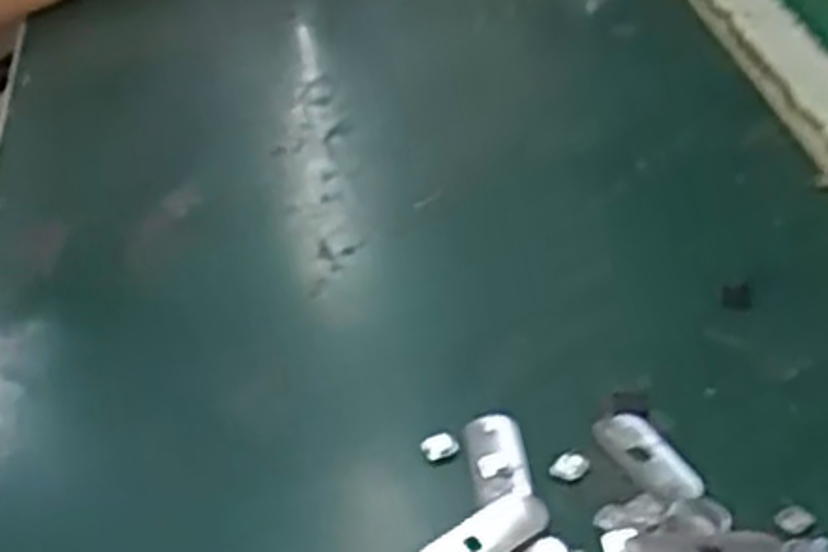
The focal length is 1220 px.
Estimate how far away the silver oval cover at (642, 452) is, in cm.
44.0
